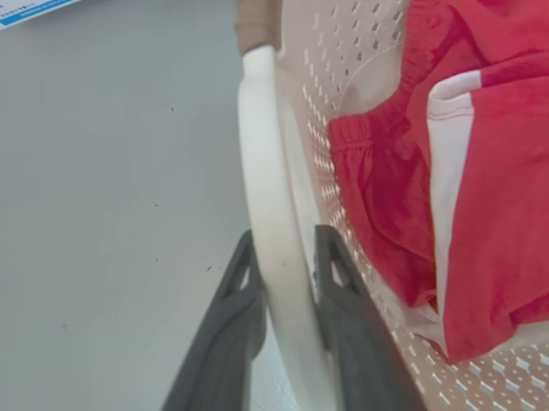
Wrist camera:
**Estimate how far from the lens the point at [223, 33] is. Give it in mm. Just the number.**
247

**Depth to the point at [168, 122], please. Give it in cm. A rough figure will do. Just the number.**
26

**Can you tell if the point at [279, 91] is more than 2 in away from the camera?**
yes

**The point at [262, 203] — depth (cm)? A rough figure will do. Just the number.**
9

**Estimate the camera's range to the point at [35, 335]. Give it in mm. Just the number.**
290

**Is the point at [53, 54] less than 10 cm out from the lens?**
no

